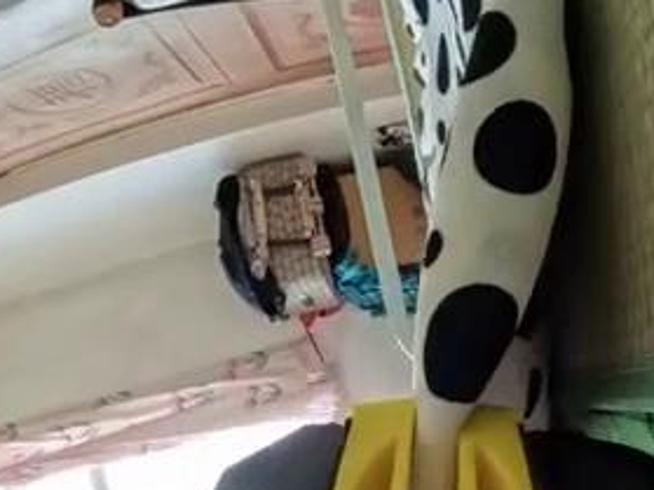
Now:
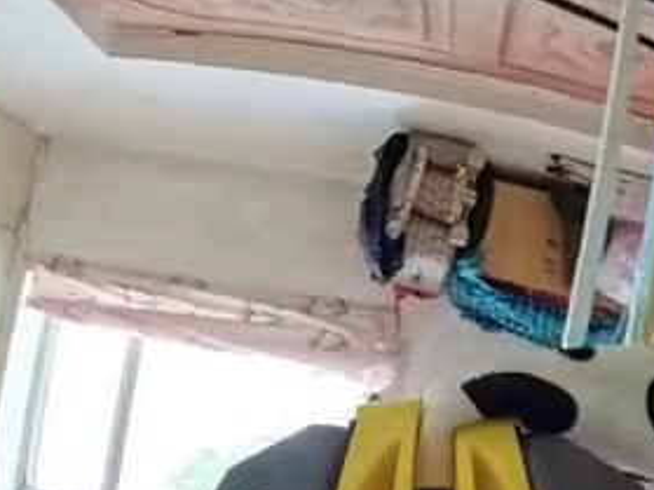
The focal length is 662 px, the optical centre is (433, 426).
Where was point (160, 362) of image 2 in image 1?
[125, 481]
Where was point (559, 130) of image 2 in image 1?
[368, 104]
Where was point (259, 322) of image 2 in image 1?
[192, 406]
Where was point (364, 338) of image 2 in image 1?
[294, 377]
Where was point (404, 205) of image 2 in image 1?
[258, 241]
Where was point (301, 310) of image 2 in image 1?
[225, 377]
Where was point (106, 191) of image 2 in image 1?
[6, 349]
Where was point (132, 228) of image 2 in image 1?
[43, 373]
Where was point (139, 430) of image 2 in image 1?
out of view
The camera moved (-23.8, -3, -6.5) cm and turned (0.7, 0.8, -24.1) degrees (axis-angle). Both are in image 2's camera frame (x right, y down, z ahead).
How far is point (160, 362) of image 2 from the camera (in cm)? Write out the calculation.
Same point in image 1: (125, 481)
Lens distortion: too large to triangulate
Estimated depth ≈ 354.2 cm
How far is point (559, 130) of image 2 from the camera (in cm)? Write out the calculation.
Same point in image 1: (368, 104)
Lens distortion: too large to triangulate
Estimated depth ≈ 220.4 cm
